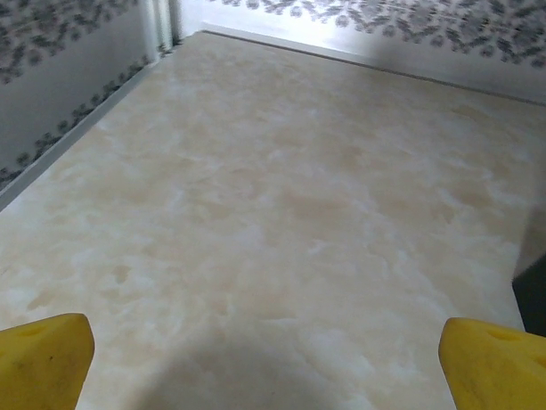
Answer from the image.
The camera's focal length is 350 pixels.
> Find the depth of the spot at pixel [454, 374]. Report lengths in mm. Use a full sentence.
The camera sees the spot at pixel [454, 374] at a depth of 89 mm.
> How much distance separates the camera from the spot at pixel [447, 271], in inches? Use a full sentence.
The spot at pixel [447, 271] lies at roughly 10.1 in from the camera.
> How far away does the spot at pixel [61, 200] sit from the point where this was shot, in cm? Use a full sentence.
Relative to the camera, the spot at pixel [61, 200] sits at a depth of 26.2 cm.
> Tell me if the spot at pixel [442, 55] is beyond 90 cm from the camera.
no
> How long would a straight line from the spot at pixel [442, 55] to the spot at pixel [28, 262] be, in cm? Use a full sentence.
As the crow flies, the spot at pixel [442, 55] to the spot at pixel [28, 262] is 48.9 cm.
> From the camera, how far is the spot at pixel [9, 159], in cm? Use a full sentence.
From where the picture was taken, the spot at pixel [9, 159] is about 32.1 cm away.
